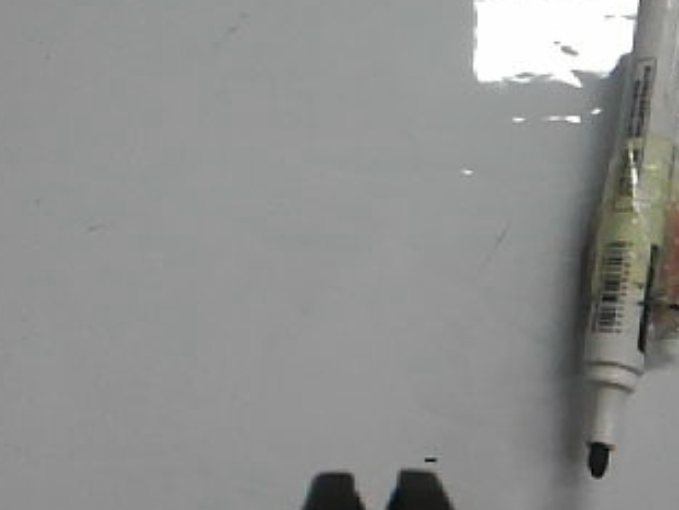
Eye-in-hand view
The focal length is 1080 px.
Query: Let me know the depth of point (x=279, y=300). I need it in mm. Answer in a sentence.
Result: The camera is separated from point (x=279, y=300) by 290 mm.
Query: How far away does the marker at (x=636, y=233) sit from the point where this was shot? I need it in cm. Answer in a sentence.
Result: In camera coordinates, the marker at (x=636, y=233) has a depth of 26.7 cm.
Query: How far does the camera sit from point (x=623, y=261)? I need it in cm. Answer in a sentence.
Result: Relative to the camera, point (x=623, y=261) sits at a depth of 26.5 cm.
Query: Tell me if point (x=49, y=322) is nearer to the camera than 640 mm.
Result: yep
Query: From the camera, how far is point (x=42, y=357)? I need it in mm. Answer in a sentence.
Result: The camera is separated from point (x=42, y=357) by 288 mm.
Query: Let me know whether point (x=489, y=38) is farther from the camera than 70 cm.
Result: nope
